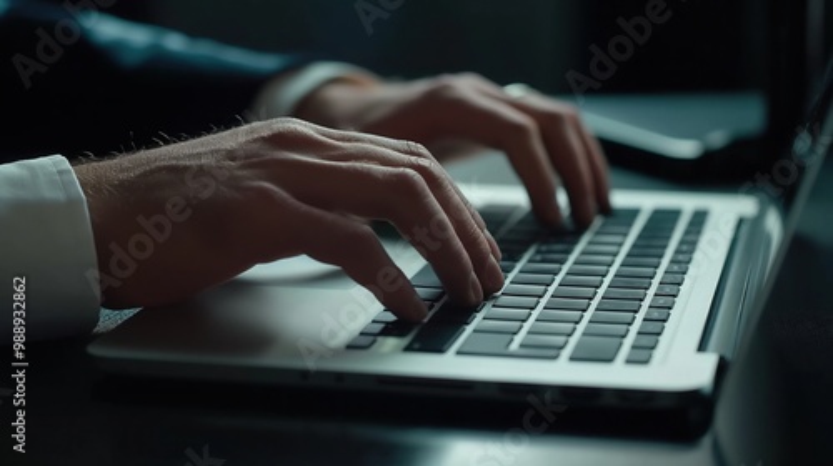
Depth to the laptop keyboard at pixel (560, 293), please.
Around 936 mm.

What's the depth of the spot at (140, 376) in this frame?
Around 862 mm.

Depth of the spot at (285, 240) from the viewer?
Around 904 mm.

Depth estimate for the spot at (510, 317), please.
Around 889 mm.

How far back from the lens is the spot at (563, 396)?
Around 805 mm.

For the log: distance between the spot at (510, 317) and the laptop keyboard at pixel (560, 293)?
Around 56 mm.

